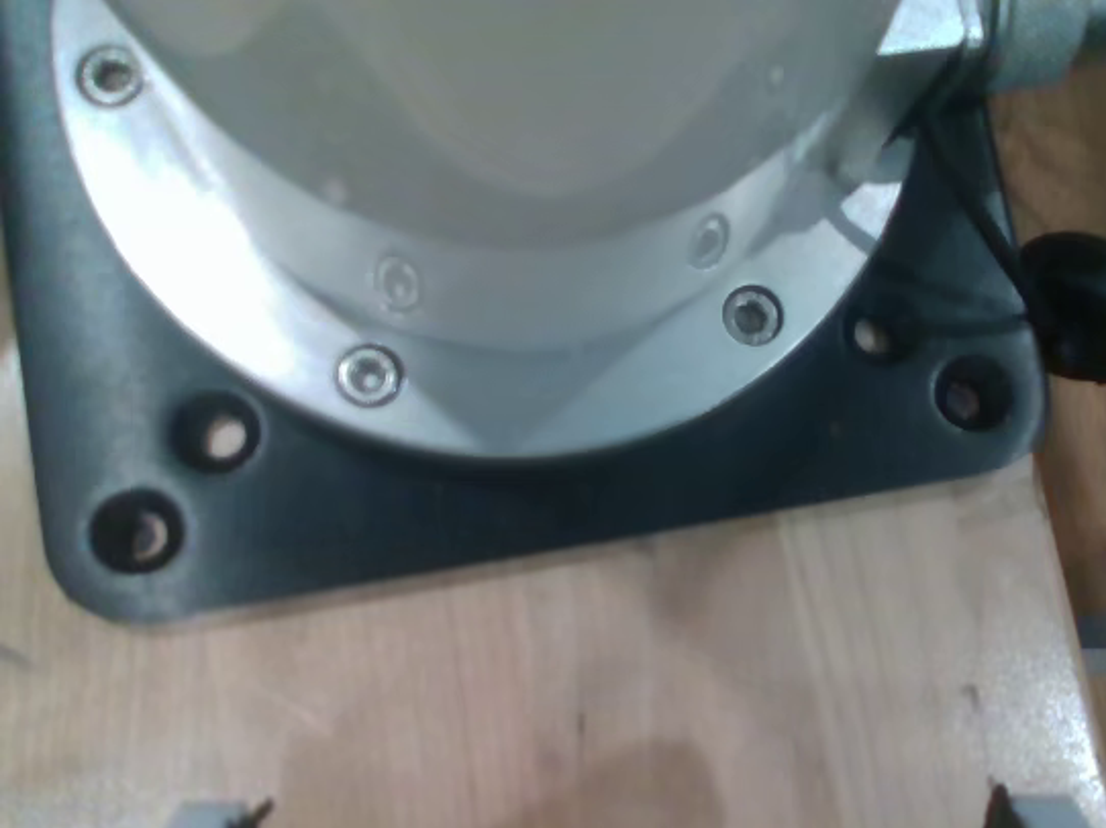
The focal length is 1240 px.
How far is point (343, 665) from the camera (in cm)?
18.1
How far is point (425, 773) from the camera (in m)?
0.181
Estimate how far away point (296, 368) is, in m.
0.164
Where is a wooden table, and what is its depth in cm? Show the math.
Location: (613, 671)
Endpoints: (17, 649), (1092, 726)
Size in the image = √((1092 - 17)² + (726 - 649)²) = 1078 px
Physical size ≈ 15.9 cm
Depth = focal length · physical size / size in the image = 1240 · 15.9 / 1078 = 18.3 cm
